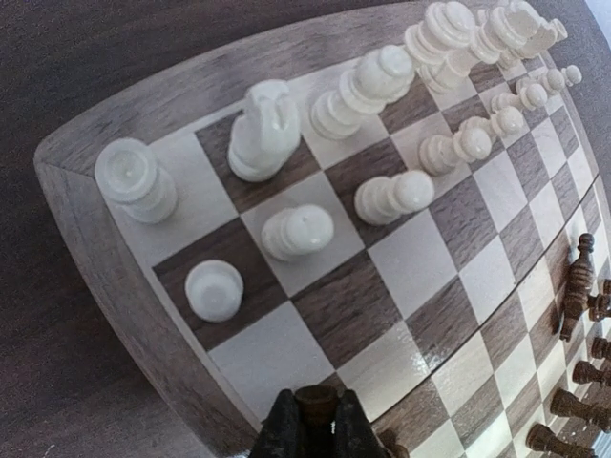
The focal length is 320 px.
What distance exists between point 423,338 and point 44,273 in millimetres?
148

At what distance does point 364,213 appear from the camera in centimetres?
10.2

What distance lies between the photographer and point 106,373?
100 millimetres

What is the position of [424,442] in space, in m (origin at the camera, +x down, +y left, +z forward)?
(0.087, -0.047, 0.114)

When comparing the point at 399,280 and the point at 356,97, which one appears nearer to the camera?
the point at 356,97

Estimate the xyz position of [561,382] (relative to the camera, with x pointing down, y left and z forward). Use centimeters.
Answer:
(9.3, -16.0, 15.1)

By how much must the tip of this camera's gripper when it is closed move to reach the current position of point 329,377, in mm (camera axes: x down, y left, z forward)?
(-7, -4, 8)

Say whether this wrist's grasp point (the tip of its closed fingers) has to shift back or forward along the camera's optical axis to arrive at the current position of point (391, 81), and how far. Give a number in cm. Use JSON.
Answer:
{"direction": "back", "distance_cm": 2.5}

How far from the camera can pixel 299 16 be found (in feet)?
0.422

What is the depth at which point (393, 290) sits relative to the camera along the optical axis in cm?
11.0

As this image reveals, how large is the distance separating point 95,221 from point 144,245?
0.057 ft

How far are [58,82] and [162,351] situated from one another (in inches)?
4.62

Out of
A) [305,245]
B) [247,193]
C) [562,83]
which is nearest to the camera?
[305,245]

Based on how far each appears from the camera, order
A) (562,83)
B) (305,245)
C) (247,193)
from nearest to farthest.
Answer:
(305,245)
(247,193)
(562,83)

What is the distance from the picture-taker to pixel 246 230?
95 millimetres

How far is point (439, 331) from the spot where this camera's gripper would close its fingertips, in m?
0.055

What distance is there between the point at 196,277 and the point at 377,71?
7.0 centimetres

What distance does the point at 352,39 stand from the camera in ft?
0.358

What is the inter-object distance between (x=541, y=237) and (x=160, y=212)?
0.171 metres

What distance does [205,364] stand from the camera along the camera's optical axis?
0.089 m

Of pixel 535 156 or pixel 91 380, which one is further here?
pixel 535 156

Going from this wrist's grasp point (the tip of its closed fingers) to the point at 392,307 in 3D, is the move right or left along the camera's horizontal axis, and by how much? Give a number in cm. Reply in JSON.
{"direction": "right", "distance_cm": 2.6}

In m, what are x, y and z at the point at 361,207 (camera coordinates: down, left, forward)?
(-0.010, -0.015, 0.102)

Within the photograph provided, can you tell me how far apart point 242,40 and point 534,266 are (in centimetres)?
16.5

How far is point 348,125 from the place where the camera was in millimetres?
96

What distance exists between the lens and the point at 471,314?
121mm

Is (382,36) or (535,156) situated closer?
(382,36)
